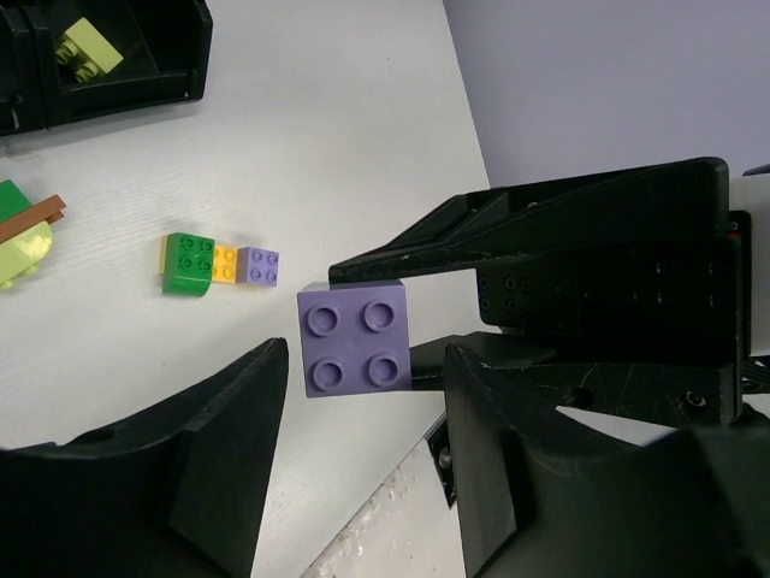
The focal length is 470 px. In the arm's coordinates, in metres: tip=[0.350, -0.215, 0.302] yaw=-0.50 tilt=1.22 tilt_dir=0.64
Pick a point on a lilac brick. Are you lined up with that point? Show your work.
Lilac brick: pixel (354, 328)
Spot straight below the gripper: (76, 354)
Gap right in the picture ≈ -0.003 m
Gap up in the picture ≈ 0.006 m
Picture right, in the arm's axes = (cos(yaw), sin(yaw)) = (cos(-0.50), sin(-0.50)) = (0.878, -0.479)
Picture up, in the arm's axes = (-sin(yaw), cos(yaw)) = (0.479, 0.878)
Move = gap right × picture right + gap up × picture up = -0.003 × (0.878, -0.479) + 0.006 × (0.479, 0.878) = (0.000, 0.007) m
New position = tip + move = (0.350, -0.215) + (0.000, 0.007) = (0.350, -0.208) m
Distance to move = √(0.000² + 0.007²) = 0.007 m
Lined up (within 0.02 m)? 0.007 < 0.02, so yes
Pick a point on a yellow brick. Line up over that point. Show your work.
Yellow brick: pixel (225, 255)
Spot straight below the gripper: (76, 354)
Gap right in the picture ≈ 0.103 m
Gap up in the picture ≈ 0.087 m
Picture right, in the arm's axes = (cos(yaw), sin(yaw)) = (cos(-0.50), sin(-0.50)) = (0.878, -0.479)
Picture up, in the arm's axes = (-sin(yaw), cos(yaw)) = (0.479, 0.878)
Move = gap right × picture right + gap up × picture up = 0.103 × (0.878, -0.479) + 0.087 × (0.479, 0.878) = (0.132, 0.027) m
New position = tip + move = (0.350, -0.215) + (0.132, 0.027) = (0.482, -0.188) m
Distance to move = √(0.132² + 0.027²) = 0.135 m
Already lined up (within 0.02 m)? 0.135 ≥ 0.02, so no
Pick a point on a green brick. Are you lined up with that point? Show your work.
Green brick: pixel (188, 252)
Spot straight below the gripper: (76, 354)
Gap right in the picture ≈ 0.061 m
Gap up in the picture ≈ 0.080 m
Picture right, in the arm's axes = (cos(yaw), sin(yaw)) = (cos(-0.50), sin(-0.50)) = (0.878, -0.479)
Picture up, in the arm's axes = (-sin(yaw), cos(yaw)) = (0.479, 0.878)
Move = gap right × picture right + gap up × picture up = 0.061 × (0.878, -0.479) + 0.080 × (0.479, 0.878) = (0.092, 0.041) m
New position = tip + move = (0.350, -0.215) + (0.092, 0.041) = (0.442, -0.174) m
Distance to move = √(0.092² + 0.041²) = 0.101 m
Lined up (within 0.02 m)? 0.101 ≥ 0.02, so no
